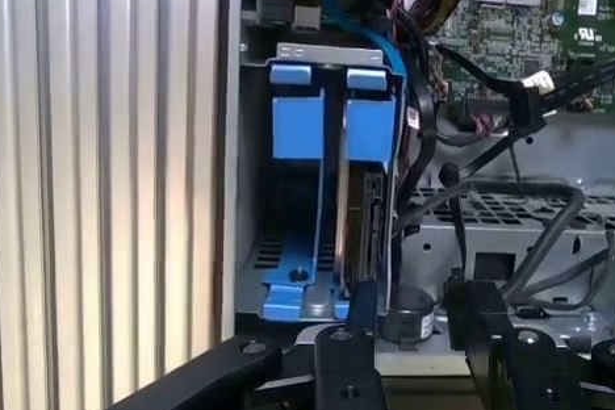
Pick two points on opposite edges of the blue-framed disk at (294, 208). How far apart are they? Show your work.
Actual size ≈ 11.0 cm
Endpoints: (291, 319), (299, 64)
Size in pixels = √((299 − 291)² + (319 − 64)²) = 255 px
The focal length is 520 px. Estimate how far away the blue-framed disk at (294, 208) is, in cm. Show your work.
Distance from the camera = focal length × actual size / size in pixels = 520 × 11.0 / 255 = 22.4 cm
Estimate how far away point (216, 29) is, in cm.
36.3
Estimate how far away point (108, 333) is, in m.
0.391
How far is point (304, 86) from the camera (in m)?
0.220
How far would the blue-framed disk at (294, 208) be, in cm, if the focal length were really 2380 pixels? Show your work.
Distance from the camera = focal length × actual size / size in pixels = 2380 × 11.0 / 255 = 102.7 cm
